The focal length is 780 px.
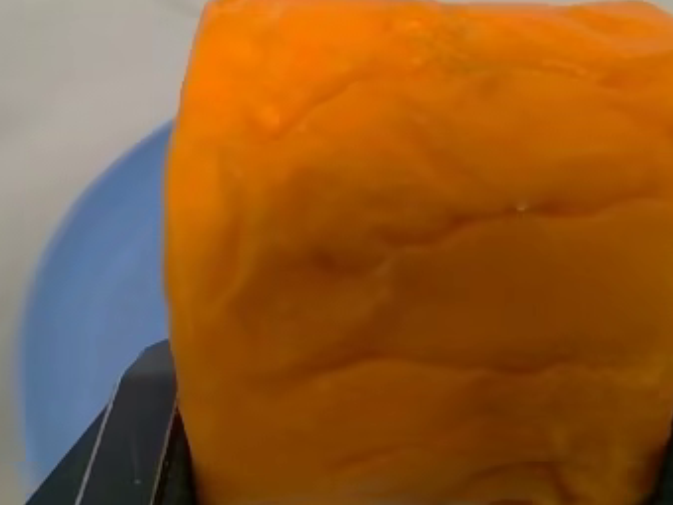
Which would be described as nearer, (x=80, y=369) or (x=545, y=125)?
(x=545, y=125)

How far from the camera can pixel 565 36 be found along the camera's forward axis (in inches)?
2.82

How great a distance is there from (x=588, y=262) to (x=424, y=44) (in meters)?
0.02

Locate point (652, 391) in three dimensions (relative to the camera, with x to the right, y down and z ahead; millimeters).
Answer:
(27, 12, 70)

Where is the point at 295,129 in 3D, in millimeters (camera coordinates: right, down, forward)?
(-3, -10, 63)

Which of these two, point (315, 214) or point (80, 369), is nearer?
point (315, 214)

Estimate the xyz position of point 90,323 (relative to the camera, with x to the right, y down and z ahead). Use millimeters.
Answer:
(-63, 18, 196)

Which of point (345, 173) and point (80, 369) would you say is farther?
point (80, 369)

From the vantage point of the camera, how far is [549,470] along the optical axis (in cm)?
7.1

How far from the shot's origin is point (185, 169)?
0.07 metres

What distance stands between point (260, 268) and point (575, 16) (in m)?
0.04

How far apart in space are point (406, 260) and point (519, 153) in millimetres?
12

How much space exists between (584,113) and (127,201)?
17.3 cm

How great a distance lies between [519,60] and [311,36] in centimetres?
1.8

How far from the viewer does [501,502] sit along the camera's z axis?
0.235 feet

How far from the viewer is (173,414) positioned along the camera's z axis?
0.229 ft

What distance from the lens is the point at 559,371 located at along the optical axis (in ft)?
0.22

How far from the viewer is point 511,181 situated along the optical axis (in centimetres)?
6.4

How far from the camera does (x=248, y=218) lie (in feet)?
0.20

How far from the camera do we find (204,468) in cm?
6.9
